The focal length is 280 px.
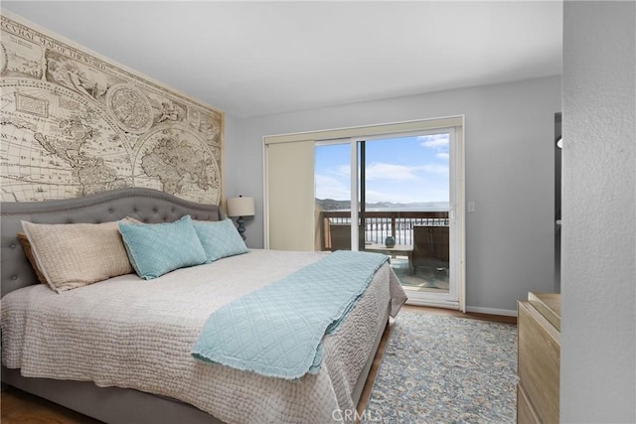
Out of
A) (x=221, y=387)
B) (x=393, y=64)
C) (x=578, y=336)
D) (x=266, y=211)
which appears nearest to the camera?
(x=578, y=336)

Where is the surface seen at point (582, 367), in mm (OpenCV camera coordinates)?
(479, 282, 511)

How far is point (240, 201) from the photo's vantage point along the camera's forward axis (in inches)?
143

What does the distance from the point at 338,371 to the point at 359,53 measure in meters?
2.33

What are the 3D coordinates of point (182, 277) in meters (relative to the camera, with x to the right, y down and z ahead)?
(-0.89, 0.43, 1.86)

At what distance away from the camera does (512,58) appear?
2.44m

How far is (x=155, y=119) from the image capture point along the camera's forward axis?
2.82 m

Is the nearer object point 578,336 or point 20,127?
point 578,336

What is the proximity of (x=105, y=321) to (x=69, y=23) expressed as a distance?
2053mm

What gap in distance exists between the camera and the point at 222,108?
3.64 m

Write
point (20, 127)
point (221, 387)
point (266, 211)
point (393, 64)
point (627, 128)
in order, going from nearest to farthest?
point (627, 128), point (221, 387), point (20, 127), point (393, 64), point (266, 211)

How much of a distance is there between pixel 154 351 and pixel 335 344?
0.76m

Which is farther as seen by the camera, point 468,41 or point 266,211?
point 266,211

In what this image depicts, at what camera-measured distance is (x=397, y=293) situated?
262cm

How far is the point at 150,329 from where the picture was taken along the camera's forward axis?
122 cm

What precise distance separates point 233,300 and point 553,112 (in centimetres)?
338

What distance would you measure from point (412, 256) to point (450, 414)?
6.78ft

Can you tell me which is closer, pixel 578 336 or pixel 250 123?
pixel 578 336

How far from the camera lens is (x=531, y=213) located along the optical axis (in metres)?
2.87

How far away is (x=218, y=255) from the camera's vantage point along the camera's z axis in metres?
2.54

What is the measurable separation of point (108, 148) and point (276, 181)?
191 cm

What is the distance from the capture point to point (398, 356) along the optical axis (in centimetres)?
211

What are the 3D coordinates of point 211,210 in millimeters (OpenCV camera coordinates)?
(-1280, -24, 3387)
